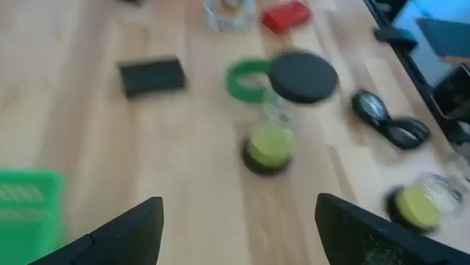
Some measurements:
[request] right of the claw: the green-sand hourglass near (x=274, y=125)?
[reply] yes
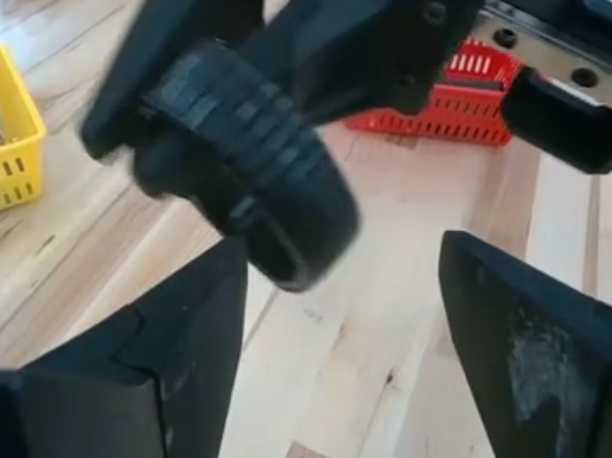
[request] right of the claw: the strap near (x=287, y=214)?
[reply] no
